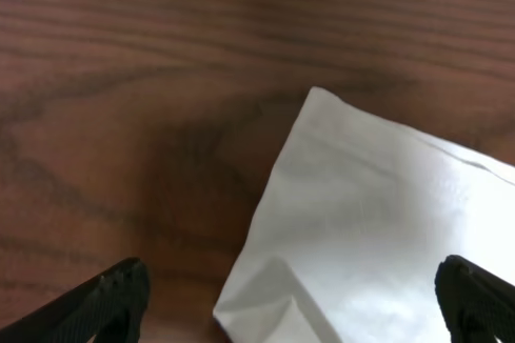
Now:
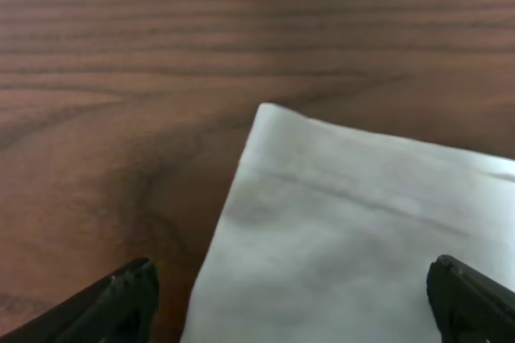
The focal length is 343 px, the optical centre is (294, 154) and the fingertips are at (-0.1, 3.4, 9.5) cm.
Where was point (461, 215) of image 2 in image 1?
[447, 190]
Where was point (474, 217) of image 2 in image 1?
[456, 193]
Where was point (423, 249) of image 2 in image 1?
[419, 211]
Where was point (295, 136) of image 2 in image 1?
[335, 115]
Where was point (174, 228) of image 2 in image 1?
[236, 173]
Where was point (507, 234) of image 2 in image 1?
[475, 207]
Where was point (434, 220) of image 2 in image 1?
[427, 191]
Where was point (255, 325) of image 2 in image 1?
[296, 250]
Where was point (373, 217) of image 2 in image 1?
[385, 182]
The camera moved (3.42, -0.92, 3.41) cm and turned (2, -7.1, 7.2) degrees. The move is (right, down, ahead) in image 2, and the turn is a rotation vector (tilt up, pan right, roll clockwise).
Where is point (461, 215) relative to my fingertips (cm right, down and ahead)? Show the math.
In image 1: (447, 190)
Lens distortion: small
Without the rotation = (447, 190) rotated by (-2, 7.1, -7.2) degrees = (506, 181)
Parallax in x = 506 - 461 = 45 px
Pixels from centre = 506 - 294 = 212 px
Depth = (focal length * move right - pixels from centre * move ahead) / parallax = (343 * 3.42 - 212 * 3.41) / 45 = (1173.06 - 722.92) / 45 = 450.14 / 45 = 10.0 cm
Right of the camera = (x - centre x) * depth / focal length = (461 - 294) * 10.0 / 343 = 4.9 cm
Down from the camera = (y - centre y) * depth / focal length = (215 - 154) * 10.0 / 343 = 1.8 cm
Offset = (right, down, depth) - fingertips = (4.9, 1.8, 10.0) - (-0.1, 3.4, 9.5) = (5.0, -1.6, 0.5) cm
Would the fingertips close on that exact spot? maybe
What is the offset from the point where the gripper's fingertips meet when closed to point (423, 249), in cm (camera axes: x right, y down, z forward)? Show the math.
In image 1: (419, 211)
Lens distortion: small
Without the rotation = (419, 211) rotated by (-2, 7.1, -7.2) degrees = (478, 207)
Parallax in x = 478 - 423 = 55 px
Pixels from centre = 478 - 294 = 184 px
Depth = (focal length * move right - pixels from centre * move ahead) / parallax = (343 * 3.42 - 184 * 3.41) / 55 = (1173.06 - 627.44) / 55 = 545.62 / 55 = 9.9 cm
Right of the camera = (x - centre x) * depth / focal length = (423 - 294) * 9.9 / 343 = 3.7 cm
Down from the camera = (y - centre y) * depth / focal length = (249 - 154) * 9.9 / 343 = 2.7 cm
Offset = (right, down, depth) - fingertips = (3.7, 2.7, 9.9) - (-0.1, 3.4, 9.5) = (3.8, -0.7, 0.4) cm
Would the fingertips close on that exact spot? maybe
